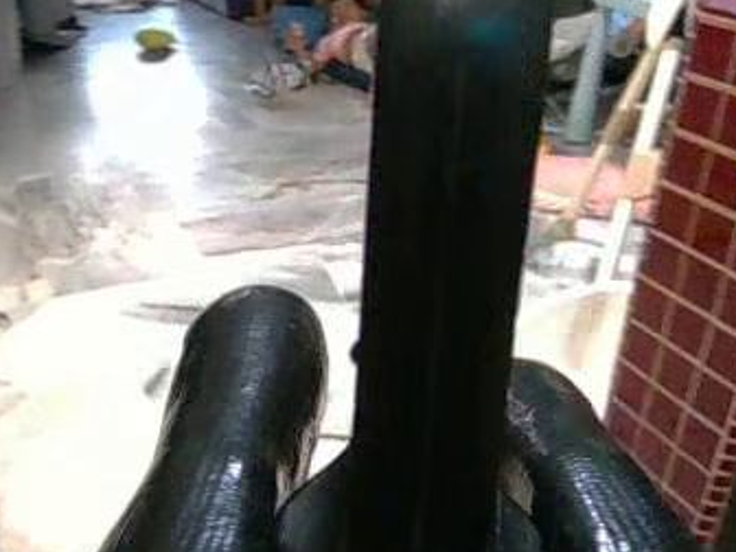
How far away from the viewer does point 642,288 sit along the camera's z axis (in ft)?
2.952

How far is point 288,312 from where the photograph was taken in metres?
0.104

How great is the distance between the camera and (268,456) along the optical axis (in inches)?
2.84

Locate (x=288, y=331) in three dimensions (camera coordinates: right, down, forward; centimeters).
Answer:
(-0.9, 0.6, 9.9)

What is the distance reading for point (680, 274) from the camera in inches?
33.67

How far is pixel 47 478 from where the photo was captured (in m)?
1.246

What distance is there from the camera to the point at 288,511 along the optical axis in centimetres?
6.6

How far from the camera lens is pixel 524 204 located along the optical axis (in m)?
0.069

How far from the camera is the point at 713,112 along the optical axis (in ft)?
2.645

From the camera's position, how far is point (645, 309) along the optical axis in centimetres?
90.0
